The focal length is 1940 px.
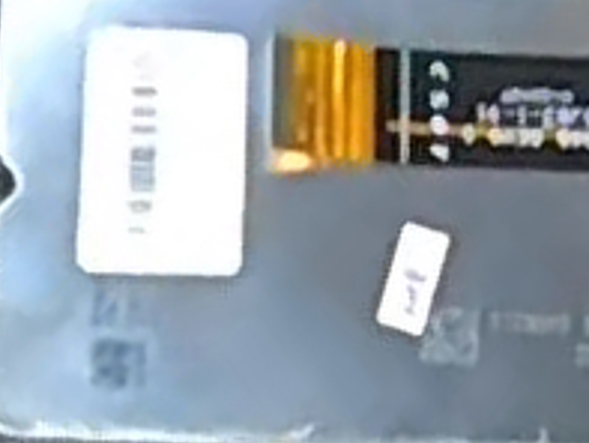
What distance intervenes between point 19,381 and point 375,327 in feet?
0.163

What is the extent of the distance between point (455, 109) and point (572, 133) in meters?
0.018

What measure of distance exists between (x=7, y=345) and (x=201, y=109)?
0.043m

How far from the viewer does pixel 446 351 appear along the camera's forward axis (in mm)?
274

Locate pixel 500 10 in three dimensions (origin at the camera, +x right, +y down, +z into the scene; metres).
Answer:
(0.030, -0.031, 0.286)

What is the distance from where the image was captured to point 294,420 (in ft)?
0.890

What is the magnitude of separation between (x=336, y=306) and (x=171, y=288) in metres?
0.023

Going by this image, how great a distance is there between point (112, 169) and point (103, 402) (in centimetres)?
3.3

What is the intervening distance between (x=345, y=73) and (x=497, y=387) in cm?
5.0

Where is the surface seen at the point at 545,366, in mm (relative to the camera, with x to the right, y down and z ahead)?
(36, 21, 276)

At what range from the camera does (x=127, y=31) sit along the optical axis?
0.280 meters

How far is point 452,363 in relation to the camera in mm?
274

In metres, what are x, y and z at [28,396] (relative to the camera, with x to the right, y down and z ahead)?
(-0.036, 0.024, 0.269)

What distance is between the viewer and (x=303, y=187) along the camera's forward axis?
0.909ft

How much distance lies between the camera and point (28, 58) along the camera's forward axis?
0.910 feet

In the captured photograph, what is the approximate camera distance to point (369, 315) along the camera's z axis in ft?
0.901

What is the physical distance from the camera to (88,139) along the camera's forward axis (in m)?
0.277

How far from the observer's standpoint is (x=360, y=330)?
27.4 cm
